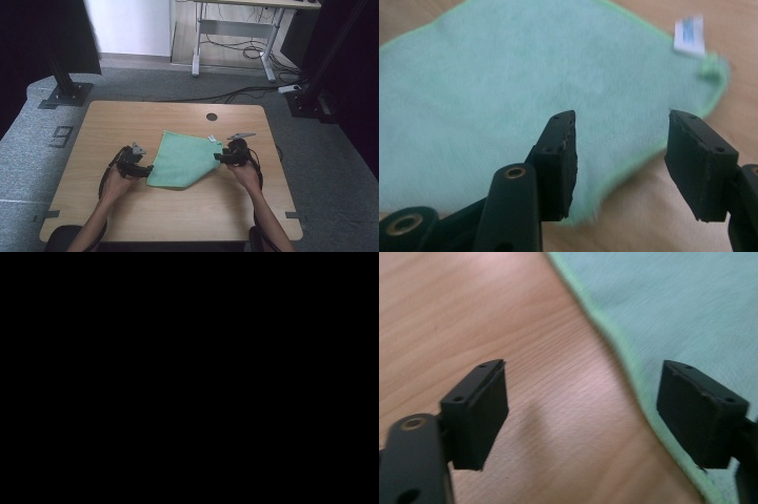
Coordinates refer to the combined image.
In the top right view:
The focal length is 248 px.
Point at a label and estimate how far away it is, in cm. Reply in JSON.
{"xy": [689, 35], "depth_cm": 19.5}
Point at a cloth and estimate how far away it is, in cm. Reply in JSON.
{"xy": [531, 82], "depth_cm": 19.5}
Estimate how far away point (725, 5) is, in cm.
20.5
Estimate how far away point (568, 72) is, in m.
0.195
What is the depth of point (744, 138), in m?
0.153
